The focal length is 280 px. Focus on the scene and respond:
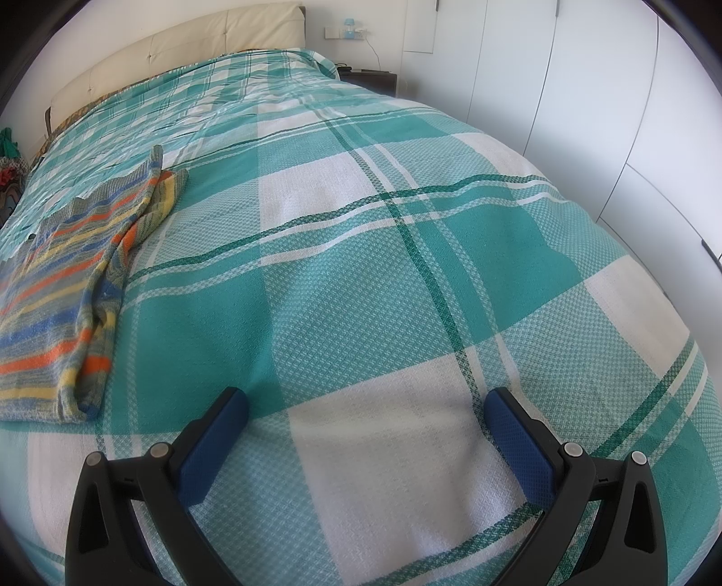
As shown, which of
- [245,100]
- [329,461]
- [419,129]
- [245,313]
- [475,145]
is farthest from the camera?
[245,100]

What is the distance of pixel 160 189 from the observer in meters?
0.177

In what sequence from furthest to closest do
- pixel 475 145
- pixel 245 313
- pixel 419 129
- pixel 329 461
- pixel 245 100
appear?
pixel 245 100, pixel 419 129, pixel 475 145, pixel 245 313, pixel 329 461

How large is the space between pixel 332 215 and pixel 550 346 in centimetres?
13.0

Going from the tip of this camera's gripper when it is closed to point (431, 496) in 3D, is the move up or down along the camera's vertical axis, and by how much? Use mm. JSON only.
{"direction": "down", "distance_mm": 23}

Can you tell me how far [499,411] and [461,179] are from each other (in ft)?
0.498

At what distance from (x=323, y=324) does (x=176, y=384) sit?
66 mm

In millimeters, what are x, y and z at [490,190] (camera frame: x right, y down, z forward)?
(84, -80, 160)

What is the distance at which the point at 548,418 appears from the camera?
85mm

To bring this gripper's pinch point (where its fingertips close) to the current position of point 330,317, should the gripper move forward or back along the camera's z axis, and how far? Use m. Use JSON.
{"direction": "back", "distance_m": 0.019}

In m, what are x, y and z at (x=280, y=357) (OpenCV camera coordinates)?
(-0.032, 0.017, 0.100)

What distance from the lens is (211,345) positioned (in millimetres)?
102

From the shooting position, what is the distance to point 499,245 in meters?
0.134

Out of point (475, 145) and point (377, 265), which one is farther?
point (475, 145)

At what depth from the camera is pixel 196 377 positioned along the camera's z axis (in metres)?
0.093

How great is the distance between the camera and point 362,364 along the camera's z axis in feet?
0.325

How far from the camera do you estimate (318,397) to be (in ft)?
0.300

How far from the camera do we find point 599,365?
9.2 centimetres

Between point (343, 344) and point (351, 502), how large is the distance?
57 millimetres

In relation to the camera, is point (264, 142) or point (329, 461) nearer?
point (329, 461)

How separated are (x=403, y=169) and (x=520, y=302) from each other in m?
0.120

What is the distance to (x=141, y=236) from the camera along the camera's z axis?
0.482ft

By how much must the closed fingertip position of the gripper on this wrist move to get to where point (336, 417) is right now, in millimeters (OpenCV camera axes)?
(-11, -1, -42)

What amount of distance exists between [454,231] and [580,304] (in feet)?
0.261

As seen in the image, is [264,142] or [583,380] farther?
[264,142]

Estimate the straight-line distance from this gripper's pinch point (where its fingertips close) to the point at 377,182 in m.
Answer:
0.125

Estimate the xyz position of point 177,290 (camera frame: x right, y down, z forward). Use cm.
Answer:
(-9.7, -1.1, 12.0)
